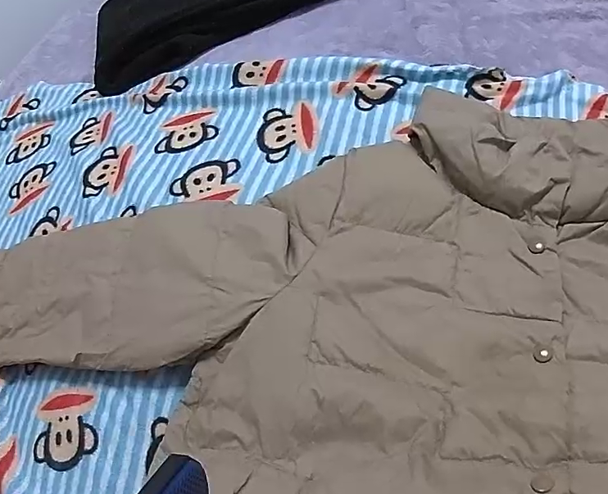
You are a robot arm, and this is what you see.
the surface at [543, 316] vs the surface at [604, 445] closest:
the surface at [604, 445]
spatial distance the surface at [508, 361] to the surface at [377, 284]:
4.5 inches
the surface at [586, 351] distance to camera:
12.2 inches
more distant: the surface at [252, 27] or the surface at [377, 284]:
the surface at [252, 27]
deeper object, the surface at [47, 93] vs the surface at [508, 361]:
the surface at [47, 93]
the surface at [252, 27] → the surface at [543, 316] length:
23.8 inches
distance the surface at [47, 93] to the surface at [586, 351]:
32.7 inches
